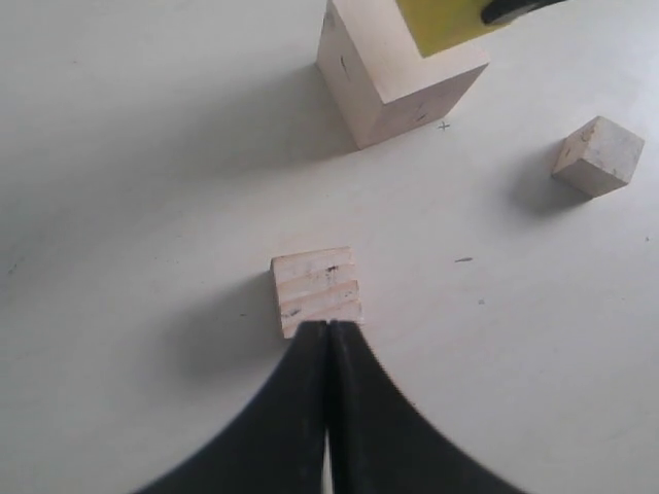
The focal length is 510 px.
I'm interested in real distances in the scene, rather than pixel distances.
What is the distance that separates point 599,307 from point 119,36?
406mm

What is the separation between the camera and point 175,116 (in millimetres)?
369

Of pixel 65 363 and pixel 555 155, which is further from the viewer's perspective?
pixel 555 155

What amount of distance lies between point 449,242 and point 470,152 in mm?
74

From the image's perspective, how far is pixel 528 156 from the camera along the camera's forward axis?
39.9cm

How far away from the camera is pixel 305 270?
30.5 cm

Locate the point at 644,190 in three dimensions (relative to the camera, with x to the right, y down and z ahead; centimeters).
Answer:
(25.0, -2.6, 40.5)

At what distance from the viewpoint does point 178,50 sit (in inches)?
15.01

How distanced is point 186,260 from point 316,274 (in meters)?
0.098

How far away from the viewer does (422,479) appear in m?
0.061

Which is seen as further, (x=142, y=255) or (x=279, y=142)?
(x=279, y=142)

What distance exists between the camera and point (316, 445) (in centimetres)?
7.2

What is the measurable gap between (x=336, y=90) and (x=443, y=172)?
0.102 meters

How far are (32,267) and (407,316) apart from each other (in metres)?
0.251

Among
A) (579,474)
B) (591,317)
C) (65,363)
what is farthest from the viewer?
(591,317)

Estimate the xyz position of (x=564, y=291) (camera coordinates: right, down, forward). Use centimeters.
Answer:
(17.5, 5.0, 37.6)

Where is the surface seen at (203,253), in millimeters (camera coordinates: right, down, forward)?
(-85, 20, 348)

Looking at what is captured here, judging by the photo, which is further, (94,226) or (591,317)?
(591,317)

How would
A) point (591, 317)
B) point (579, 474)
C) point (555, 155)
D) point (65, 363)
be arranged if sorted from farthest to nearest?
point (555, 155), point (591, 317), point (579, 474), point (65, 363)

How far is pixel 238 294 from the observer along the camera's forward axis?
0.344 m

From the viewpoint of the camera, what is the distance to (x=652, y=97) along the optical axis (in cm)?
42.7

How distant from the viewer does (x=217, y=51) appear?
38.5cm

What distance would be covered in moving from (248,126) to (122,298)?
0.149m
